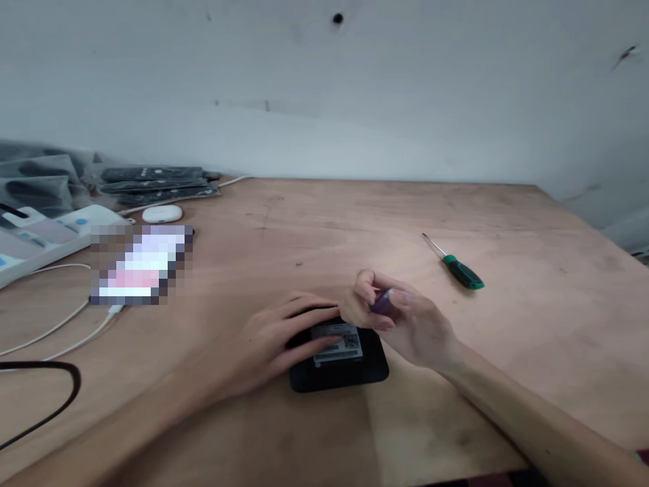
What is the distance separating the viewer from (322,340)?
0.233m

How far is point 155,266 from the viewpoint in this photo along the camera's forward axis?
34.4cm

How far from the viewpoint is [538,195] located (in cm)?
54.1

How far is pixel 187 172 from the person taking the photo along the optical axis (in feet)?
1.467

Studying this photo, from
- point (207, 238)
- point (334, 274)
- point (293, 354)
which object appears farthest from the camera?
point (207, 238)

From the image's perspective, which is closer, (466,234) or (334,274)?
(334,274)

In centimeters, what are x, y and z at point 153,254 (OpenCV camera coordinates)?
(-26.6, 2.4, 34.2)

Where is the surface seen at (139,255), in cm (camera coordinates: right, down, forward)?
(-27.8, 2.4, 33.0)

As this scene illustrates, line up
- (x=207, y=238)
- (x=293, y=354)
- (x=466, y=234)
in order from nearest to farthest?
(x=293, y=354)
(x=207, y=238)
(x=466, y=234)

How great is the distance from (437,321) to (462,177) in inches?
22.09

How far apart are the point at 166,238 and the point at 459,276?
482 mm

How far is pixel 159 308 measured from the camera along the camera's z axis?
0.949ft

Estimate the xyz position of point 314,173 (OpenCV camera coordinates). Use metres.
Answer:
(-0.022, -0.215, 0.496)

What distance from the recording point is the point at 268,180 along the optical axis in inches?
19.77

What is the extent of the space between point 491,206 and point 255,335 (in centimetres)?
59.0

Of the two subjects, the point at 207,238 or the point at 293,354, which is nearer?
the point at 293,354

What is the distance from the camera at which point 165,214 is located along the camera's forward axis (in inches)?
15.48

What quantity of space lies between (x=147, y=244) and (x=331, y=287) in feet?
0.967

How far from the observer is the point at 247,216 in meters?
0.419

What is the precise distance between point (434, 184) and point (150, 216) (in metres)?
0.626

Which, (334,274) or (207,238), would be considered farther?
(207,238)

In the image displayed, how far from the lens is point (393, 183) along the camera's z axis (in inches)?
20.63

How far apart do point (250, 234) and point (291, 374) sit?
0.922 ft
